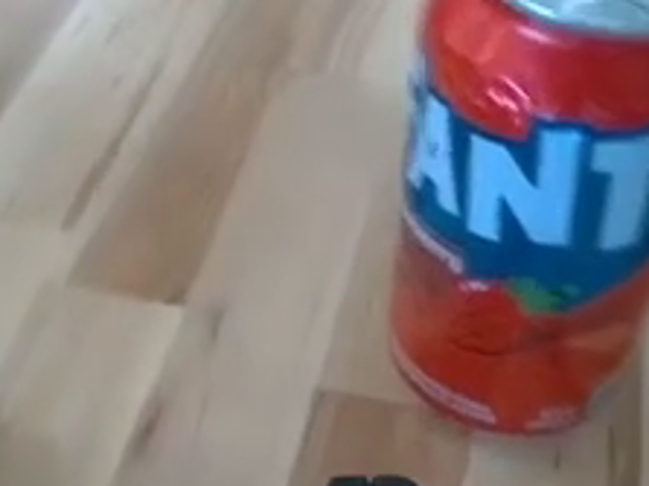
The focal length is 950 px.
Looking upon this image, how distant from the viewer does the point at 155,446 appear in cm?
24.4

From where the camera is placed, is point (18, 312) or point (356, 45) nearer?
point (18, 312)

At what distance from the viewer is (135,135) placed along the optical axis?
33.2 centimetres

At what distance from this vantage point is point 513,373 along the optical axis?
22.8 cm

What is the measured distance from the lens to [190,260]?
0.291 metres

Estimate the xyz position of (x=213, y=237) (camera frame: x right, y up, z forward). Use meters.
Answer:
(-0.035, 0.001, 0.299)

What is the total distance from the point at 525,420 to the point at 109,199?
15.2 cm

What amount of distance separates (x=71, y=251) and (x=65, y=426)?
2.57 inches

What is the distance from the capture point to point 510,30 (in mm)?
173

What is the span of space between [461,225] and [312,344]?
8.1cm

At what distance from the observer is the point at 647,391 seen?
0.857 feet

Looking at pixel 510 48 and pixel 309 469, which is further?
pixel 309 469

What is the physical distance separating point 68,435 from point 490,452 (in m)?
0.112

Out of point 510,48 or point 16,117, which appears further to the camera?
point 16,117

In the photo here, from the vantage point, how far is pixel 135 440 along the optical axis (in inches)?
9.67

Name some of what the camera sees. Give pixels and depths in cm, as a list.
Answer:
- orange-red can (574,146): 17.7 cm

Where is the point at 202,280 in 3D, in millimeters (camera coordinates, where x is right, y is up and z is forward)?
(-37, -12, 286)

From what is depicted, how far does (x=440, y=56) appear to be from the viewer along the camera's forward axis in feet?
0.608
